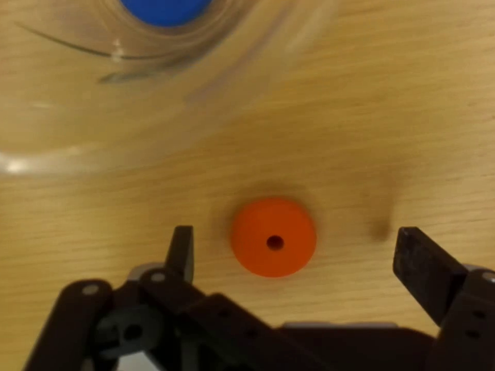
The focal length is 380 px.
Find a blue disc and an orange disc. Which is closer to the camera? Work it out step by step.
Blue disc: pixel (168, 17), depth ≈ 13.8 cm
Orange disc: pixel (274, 232), depth ≈ 16.5 cm
Comparison: 13.8 < 16.5
Closer to the camera: blue disc
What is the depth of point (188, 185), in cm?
16.9
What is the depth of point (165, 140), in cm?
16.2
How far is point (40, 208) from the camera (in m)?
0.178
